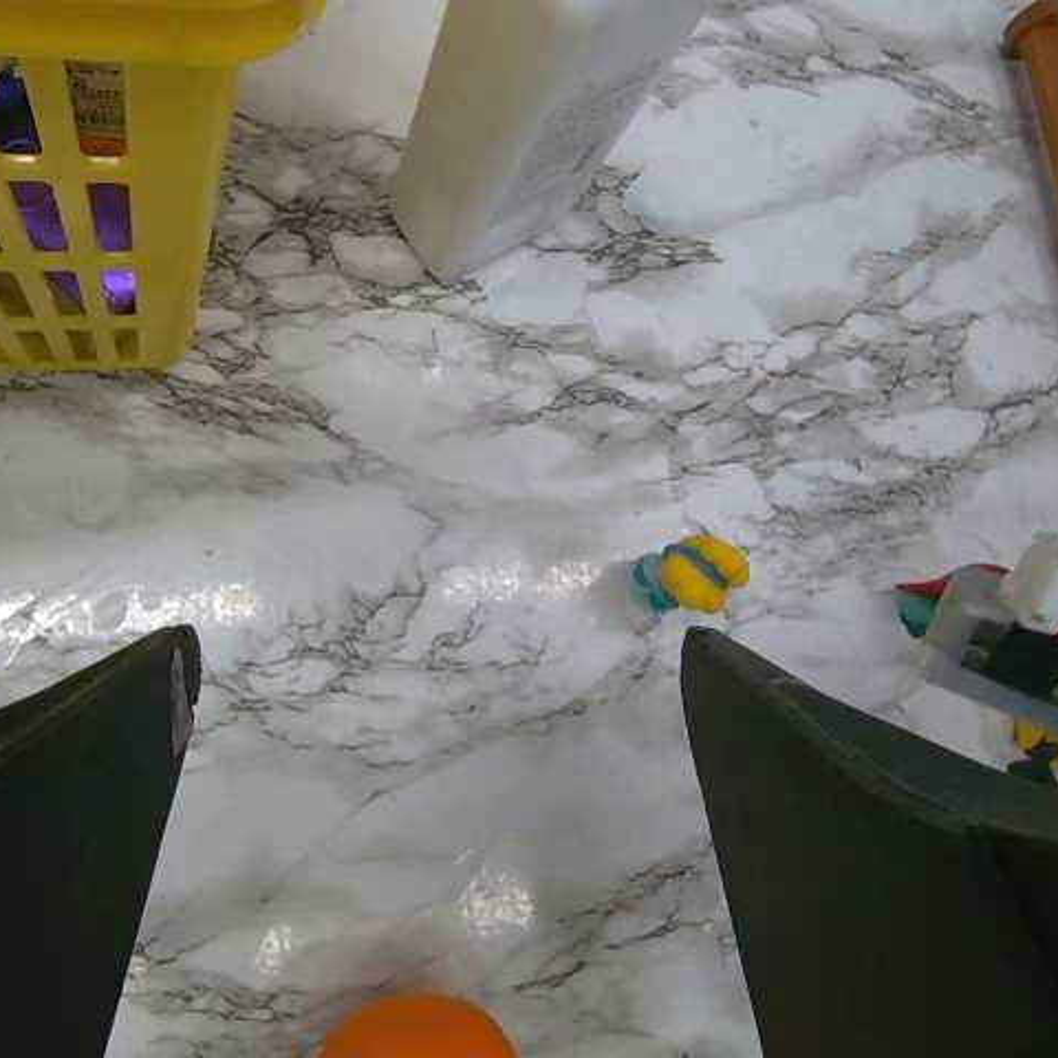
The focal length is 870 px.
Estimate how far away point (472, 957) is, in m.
0.33
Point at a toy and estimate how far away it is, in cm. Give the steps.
Pixel: (691, 574)
Edges: (689, 538), (689, 609)
Size in pixels = 609 − 538 = 71 px
Actual size ≈ 2.7 cm
Depth = focal length × actual size ÷ size in pixels = 870 × 2.7 ÷ 71 = 33.1 cm
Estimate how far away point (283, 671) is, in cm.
33.0
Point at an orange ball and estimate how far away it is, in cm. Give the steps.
Pixel: (415, 1023)
Edges: (340, 1026), (497, 1026)
Size in pixels = 497 − 340 = 157 px
Actual size ≈ 5.4 cm
Depth = focal length × actual size ÷ size in pixels = 870 × 5.4 ÷ 157 = 29.9 cm
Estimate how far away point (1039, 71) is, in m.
0.47
